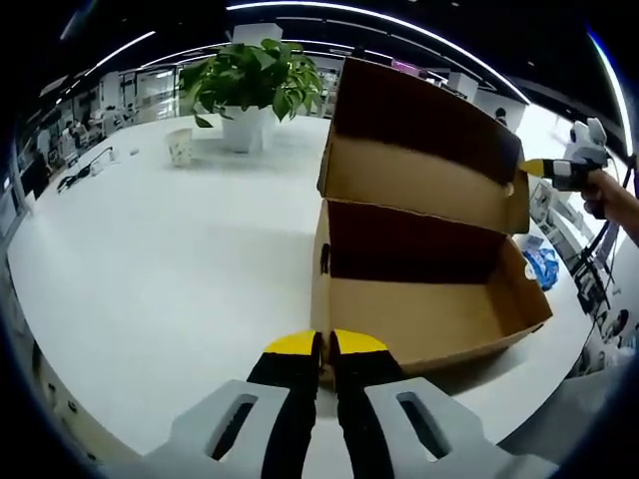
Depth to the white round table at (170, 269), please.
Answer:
Approximately 20.9 centimetres
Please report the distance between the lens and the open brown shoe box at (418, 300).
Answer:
Approximately 21.7 centimetres
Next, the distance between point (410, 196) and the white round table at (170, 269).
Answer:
Approximately 30.9 centimetres
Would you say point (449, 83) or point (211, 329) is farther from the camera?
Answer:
Point (449, 83)
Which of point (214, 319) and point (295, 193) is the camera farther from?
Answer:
Point (295, 193)
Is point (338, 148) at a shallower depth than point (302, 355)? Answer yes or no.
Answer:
No
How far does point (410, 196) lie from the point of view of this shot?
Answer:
Approximately 23.0 centimetres
